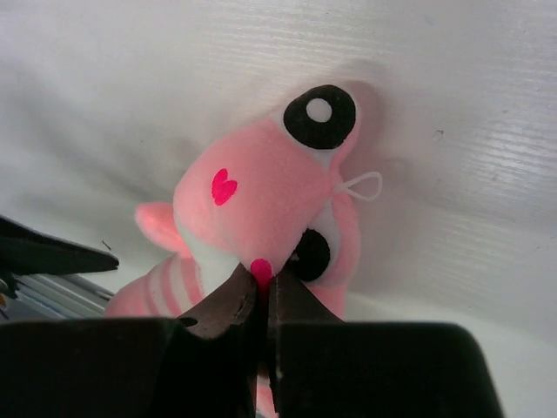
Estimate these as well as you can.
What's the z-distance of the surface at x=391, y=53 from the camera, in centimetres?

The camera is 14 cm from the surface at x=391, y=53.

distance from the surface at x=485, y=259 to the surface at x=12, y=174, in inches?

My estimate is 16 in.

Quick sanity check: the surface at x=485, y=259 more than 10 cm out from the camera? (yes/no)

Yes.

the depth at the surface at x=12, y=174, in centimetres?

33 cm, roughly.

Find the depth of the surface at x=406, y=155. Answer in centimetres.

Somewhere near 16 cm.

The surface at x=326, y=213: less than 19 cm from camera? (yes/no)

Yes.

